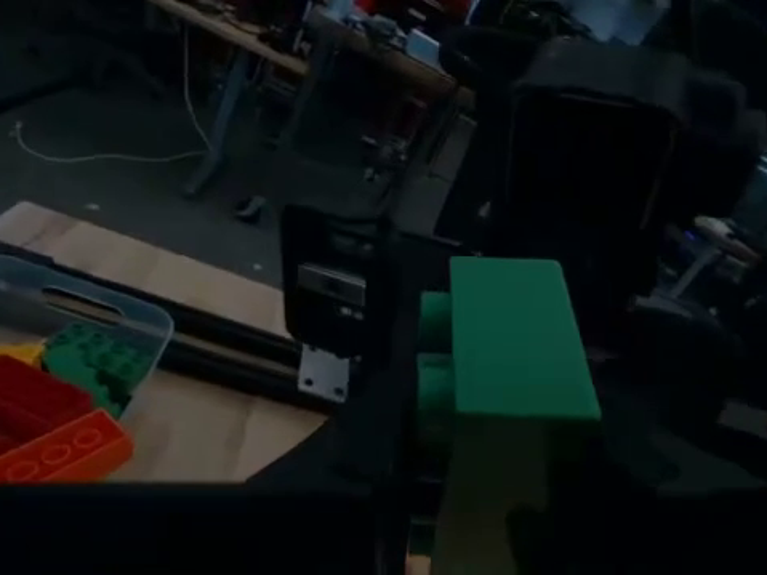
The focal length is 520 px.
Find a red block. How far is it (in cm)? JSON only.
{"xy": [26, 401], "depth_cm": 30.1}
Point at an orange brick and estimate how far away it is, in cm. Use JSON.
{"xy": [82, 450], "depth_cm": 28.6}
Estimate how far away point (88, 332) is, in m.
0.386
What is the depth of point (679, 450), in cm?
6.6
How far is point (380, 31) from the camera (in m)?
2.246
